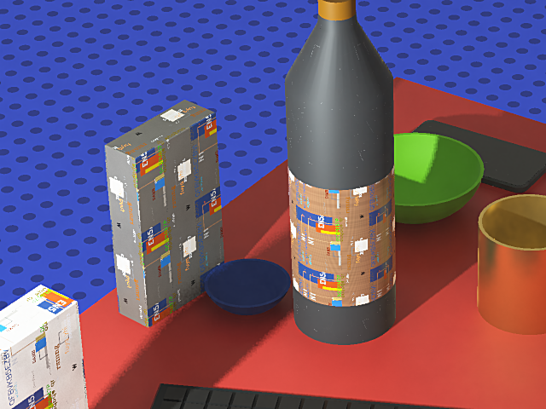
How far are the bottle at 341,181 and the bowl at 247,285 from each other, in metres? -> 0.2
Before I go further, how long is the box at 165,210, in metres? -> 0.2
